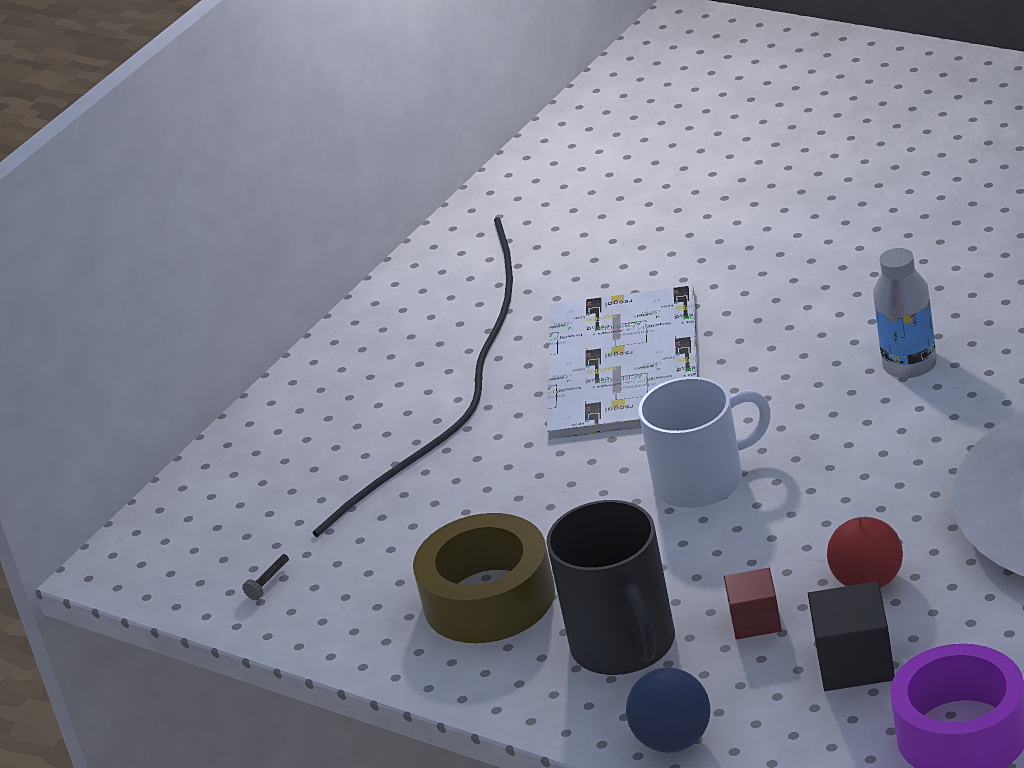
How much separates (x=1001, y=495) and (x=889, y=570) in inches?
5.76

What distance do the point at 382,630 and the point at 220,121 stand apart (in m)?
0.522

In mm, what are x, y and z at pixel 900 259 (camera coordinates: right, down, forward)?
(344, -110, 2707)

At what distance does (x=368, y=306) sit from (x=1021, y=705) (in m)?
0.918

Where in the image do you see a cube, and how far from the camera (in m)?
[851,636], 2.410 m

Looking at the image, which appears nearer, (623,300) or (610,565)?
(610,565)

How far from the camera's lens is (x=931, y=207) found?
2972 millimetres

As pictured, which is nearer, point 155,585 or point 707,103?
point 155,585

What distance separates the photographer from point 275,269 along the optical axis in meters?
2.927

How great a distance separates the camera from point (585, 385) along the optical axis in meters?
2.819

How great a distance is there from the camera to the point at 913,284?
8.894ft

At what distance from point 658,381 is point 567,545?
331 mm

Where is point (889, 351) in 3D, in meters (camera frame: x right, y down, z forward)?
(0.340, -0.029, 2.748)

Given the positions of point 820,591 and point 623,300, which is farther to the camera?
point 623,300

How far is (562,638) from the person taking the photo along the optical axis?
8.375 feet

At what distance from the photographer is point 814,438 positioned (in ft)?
8.893

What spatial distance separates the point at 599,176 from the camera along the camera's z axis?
312.5 centimetres

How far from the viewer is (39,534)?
272.3cm

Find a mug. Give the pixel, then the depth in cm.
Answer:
(696,439), 261.9 cm
